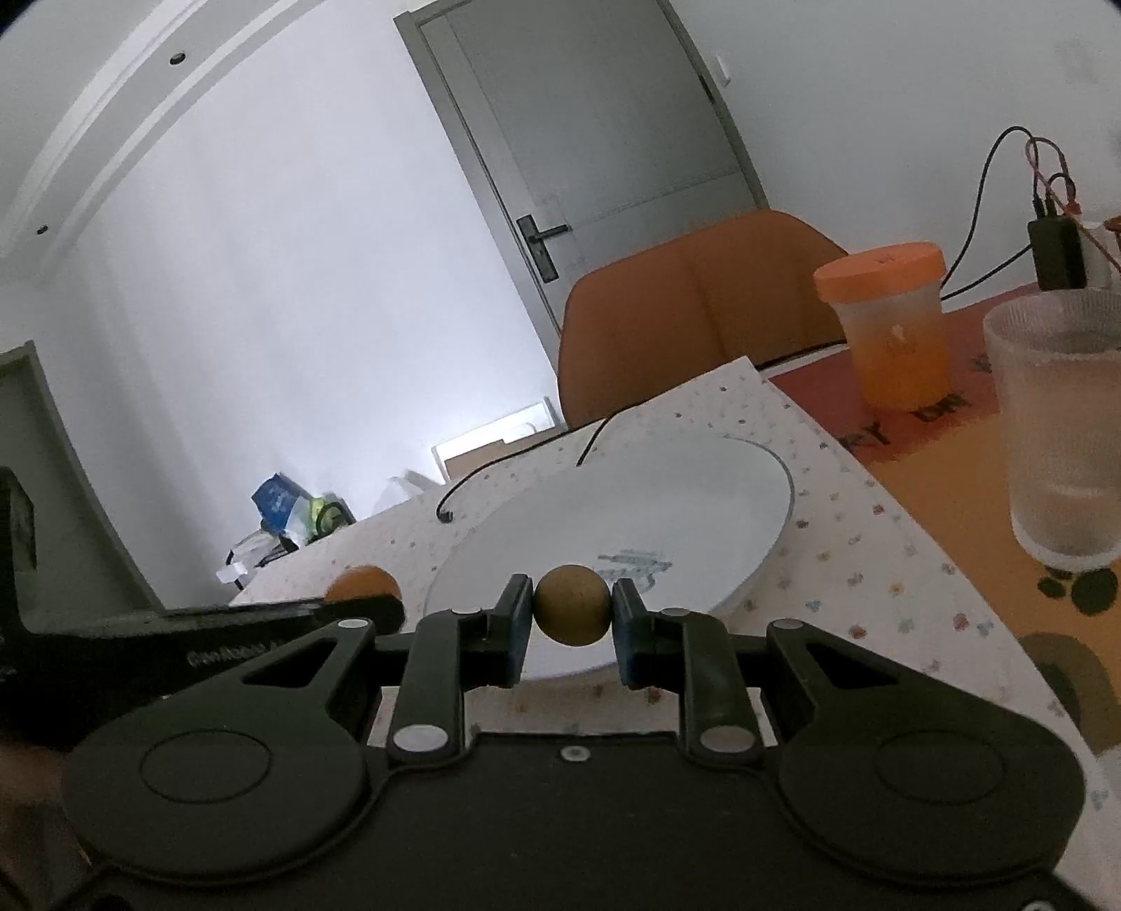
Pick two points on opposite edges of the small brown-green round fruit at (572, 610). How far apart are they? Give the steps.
True span ≈ 2.0 cm
Opposite edges: (572, 565), (572, 645)
Span in pixels = 645 - 565 = 80 px
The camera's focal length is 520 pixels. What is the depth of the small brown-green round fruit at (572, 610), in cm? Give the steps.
Distance from the camera = focal length * true span / span in pixels = 520 * 2.0 / 80 = 13.0 cm
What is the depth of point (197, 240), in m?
1.567
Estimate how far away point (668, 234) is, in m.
1.541
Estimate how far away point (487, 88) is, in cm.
137.4
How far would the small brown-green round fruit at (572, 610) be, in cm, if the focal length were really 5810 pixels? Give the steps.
Distance from the camera = focal length * true span / span in pixels = 5810 * 2.0 / 80 = 145.2 cm
